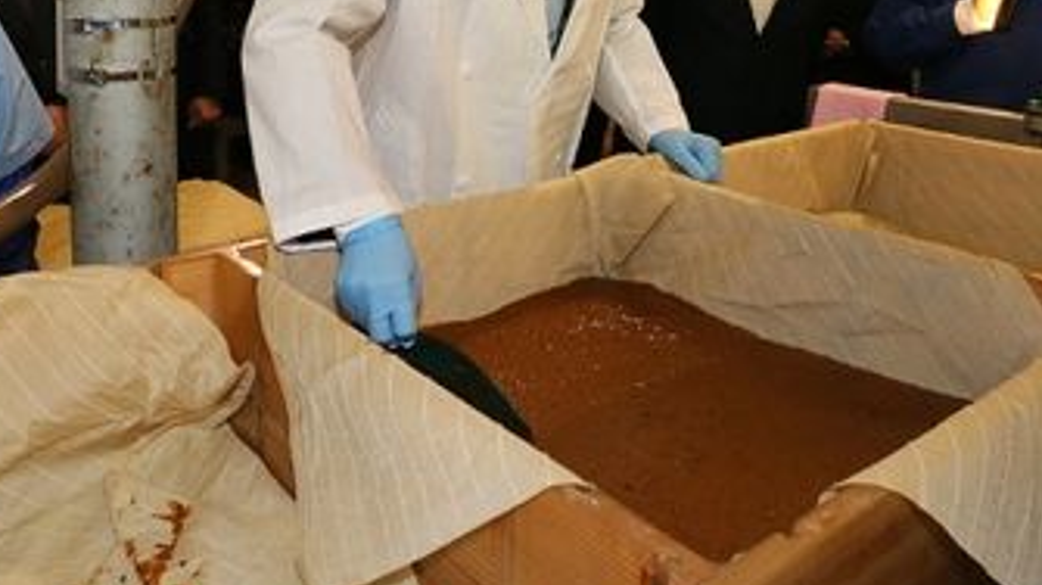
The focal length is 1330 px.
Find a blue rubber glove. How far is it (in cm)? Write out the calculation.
Position in the image: (381, 281)
Edge pixels: (368, 222), (390, 346)
Size in the image = √((390 − 368)² + (346 − 222)²) = 126 px
Real size ≈ 13.9 cm
Distance = focal length × real size ÷ size in the image = 1330 × 13.9 ÷ 126 = 146.7 cm
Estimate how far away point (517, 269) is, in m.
1.741
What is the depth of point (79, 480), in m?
1.292
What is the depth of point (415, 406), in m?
1.136
